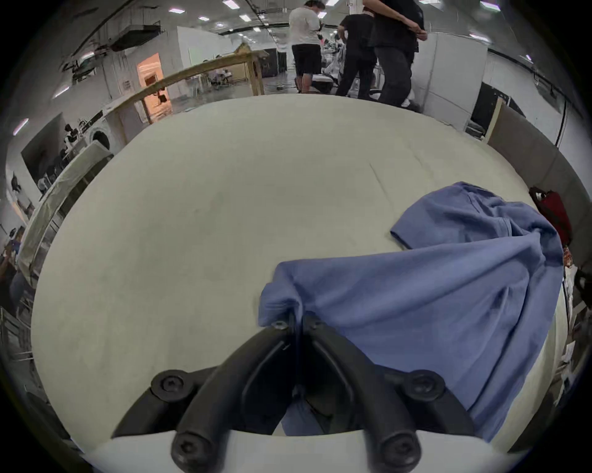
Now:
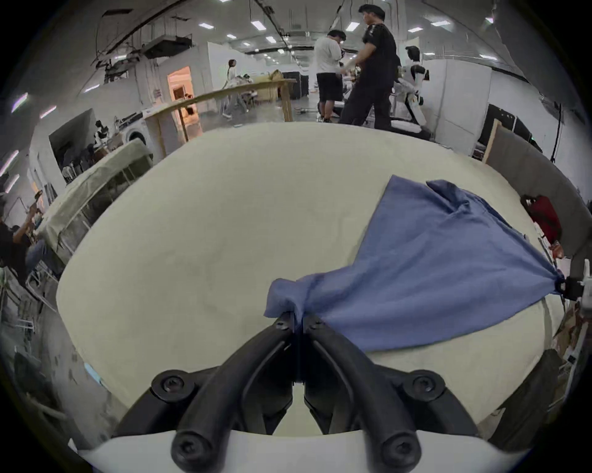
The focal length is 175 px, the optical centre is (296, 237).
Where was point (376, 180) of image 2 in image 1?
[363, 183]
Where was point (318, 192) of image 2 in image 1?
[242, 227]
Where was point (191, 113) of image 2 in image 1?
[163, 101]
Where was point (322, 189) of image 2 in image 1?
[252, 219]
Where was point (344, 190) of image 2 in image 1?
[297, 216]
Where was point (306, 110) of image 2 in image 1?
[283, 86]
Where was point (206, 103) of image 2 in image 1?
[177, 87]
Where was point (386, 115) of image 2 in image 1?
[368, 88]
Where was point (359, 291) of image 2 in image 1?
moved
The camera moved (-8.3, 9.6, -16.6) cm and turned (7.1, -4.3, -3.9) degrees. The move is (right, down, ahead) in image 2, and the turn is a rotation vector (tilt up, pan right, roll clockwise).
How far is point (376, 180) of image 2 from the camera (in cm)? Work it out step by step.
In image 1: (363, 183)
Lens distortion: too large to triangulate
Estimated depth ≈ 36.6 cm
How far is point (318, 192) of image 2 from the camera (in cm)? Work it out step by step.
In image 1: (242, 227)
Lens distortion: small
Without the rotation = (242, 227) rotated by (-7.1, 4.3, 3.9) degrees = (256, 246)
Disparity in x = 256 - 318 = -62 px
Pixels from centre = 256 - 296 = -40 px
Depth = (focal length · move right - pixels from centre · move ahead) / disparity = (175 · (-8.3) - (-40) · (-16.6)) / (-62) = (-1452.5 - 664) / (-62) = -2116.5 / (-62) = 34.1 cm
